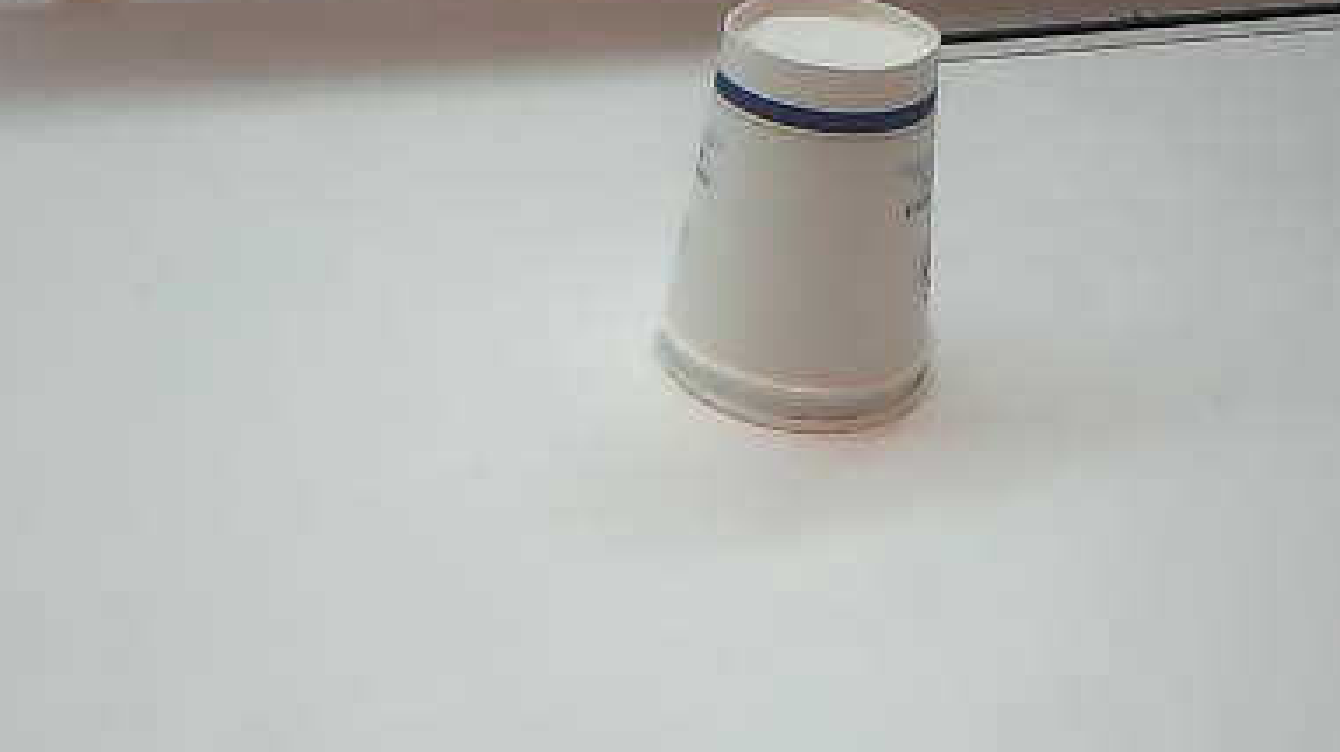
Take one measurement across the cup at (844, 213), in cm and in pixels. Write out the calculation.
Actual size ~ 6.2 cm
Edges: (686, 210), (931, 215)
Apparent size = sqrt((931 - 686)**2 + (215 - 210)**2) = 245 px
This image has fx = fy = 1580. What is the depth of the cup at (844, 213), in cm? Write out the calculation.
Distance from the camera = focal length * actual size / apparent size = 1580 * 6.2 / 245 = 40.0 cm
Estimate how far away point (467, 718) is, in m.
0.314
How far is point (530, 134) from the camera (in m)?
0.557
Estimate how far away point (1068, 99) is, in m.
0.624
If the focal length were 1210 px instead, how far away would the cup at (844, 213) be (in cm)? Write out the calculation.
Distance from the camera = focal length * actual size / apparent size = 1210 * 6.2 / 245 = 30.6 cm
